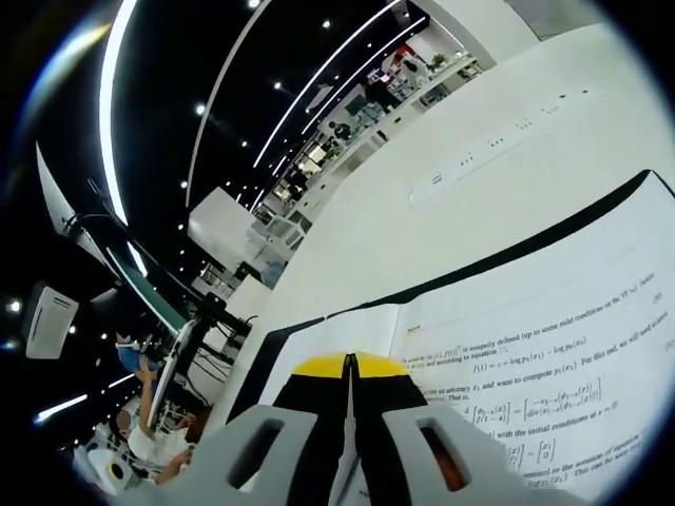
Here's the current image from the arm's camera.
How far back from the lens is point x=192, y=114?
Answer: 2.09 metres from the camera.
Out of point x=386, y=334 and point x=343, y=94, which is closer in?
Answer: Point x=386, y=334.
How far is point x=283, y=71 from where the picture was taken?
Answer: Close to 2.99 metres.
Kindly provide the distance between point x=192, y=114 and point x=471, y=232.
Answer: That's roughly 3.60 metres.
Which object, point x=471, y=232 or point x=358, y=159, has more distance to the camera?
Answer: Point x=358, y=159 is the farther one.
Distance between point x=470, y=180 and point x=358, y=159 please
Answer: Estimated: 2.96 metres.
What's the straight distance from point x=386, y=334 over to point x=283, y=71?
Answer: About 4.74 metres apart.
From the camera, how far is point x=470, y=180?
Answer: I'd estimate 0.17 metres.
